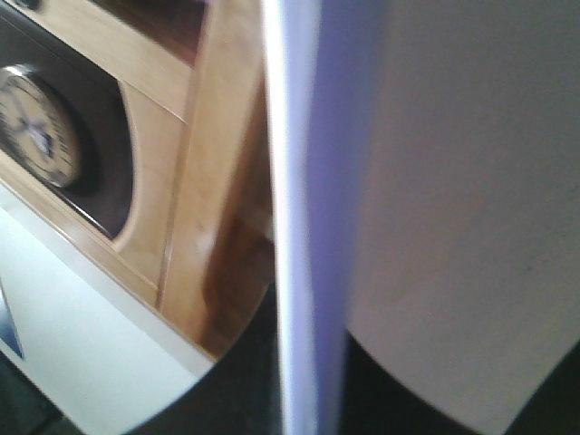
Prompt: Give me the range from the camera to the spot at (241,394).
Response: About 6.7 centimetres from the camera.

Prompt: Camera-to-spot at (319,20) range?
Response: The camera is 15.9 centimetres from the spot at (319,20).

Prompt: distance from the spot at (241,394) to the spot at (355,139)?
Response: About 18.6 centimetres apart.

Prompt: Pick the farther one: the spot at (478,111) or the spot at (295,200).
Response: The spot at (478,111) lies farther out.

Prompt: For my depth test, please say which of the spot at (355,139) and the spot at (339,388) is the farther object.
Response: The spot at (355,139) sits farther back.

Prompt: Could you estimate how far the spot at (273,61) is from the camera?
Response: Around 22.6 centimetres.

